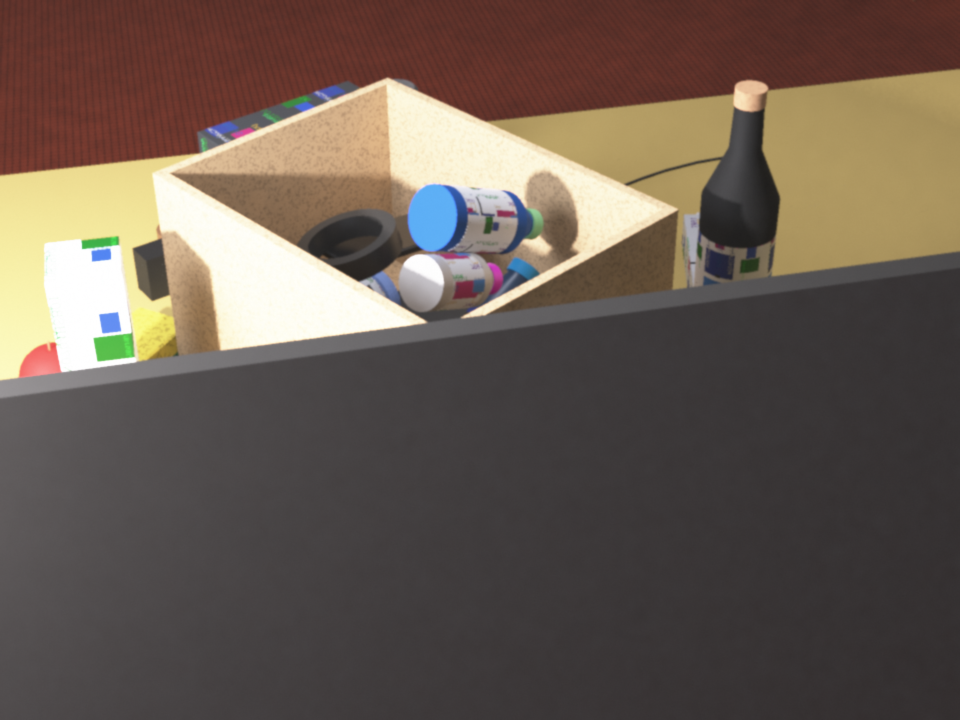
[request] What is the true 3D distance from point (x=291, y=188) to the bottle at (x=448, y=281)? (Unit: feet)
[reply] It comes to 1.0 feet.
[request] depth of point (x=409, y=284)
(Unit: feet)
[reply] About 4.7 feet.
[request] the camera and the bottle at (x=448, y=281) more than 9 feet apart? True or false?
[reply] false
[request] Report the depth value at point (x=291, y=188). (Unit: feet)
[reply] 5.4 feet or so.
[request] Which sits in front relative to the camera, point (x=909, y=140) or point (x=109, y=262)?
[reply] Point (x=109, y=262) is closest.
